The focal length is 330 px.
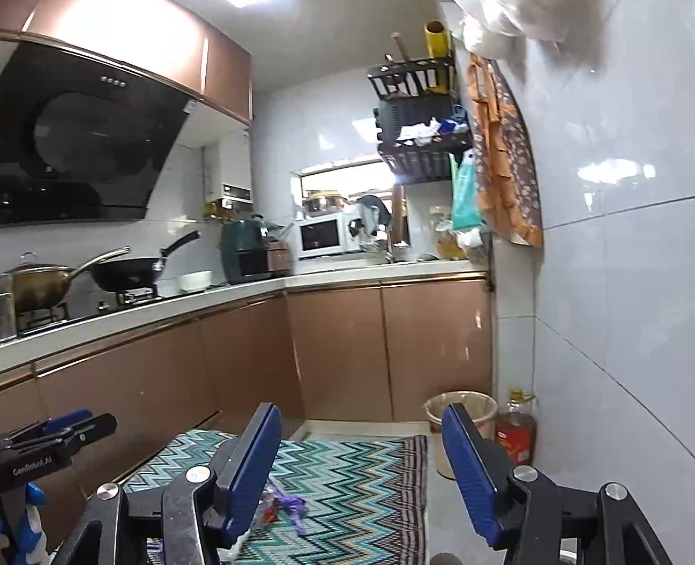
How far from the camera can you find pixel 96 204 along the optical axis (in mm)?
1014

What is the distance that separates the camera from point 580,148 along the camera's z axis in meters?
0.512

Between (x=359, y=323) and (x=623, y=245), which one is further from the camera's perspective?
(x=359, y=323)

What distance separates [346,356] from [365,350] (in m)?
0.096

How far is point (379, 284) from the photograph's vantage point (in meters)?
1.390

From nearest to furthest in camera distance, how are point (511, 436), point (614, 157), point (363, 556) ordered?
1. point (363, 556)
2. point (614, 157)
3. point (511, 436)

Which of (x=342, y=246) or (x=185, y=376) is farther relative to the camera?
(x=342, y=246)

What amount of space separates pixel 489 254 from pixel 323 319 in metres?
0.769

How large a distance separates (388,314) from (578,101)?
109.9cm

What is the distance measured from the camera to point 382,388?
56.07 inches

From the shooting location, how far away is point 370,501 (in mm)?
432

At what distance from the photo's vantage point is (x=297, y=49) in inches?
64.39

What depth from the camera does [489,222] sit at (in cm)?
100.7

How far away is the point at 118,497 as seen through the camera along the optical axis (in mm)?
57

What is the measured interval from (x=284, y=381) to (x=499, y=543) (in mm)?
1452

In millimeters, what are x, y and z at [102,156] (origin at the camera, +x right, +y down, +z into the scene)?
(-910, -504, 913)

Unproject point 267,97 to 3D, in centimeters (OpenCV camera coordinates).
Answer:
(-59.5, -138.8, 212.0)

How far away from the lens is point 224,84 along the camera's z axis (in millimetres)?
1338

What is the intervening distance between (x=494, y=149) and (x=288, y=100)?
5.523 feet

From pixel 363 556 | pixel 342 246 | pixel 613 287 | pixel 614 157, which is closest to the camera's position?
pixel 363 556

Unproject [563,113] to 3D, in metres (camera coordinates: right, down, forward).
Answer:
(0.465, -0.396, 0.543)

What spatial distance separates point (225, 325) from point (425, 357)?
32.44 inches
